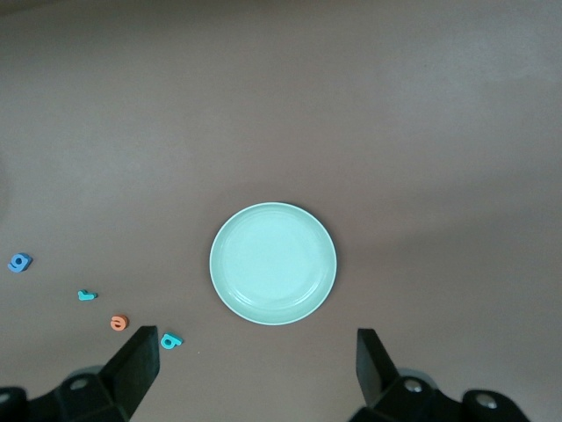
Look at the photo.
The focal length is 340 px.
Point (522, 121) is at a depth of 0.517 m.
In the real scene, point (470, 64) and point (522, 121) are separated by 0.120 m, point to point.
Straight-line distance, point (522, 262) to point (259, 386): 0.488 m.
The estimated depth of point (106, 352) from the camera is 0.581 m.
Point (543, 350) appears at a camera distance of 0.573 m.
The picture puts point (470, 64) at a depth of 0.505 m.
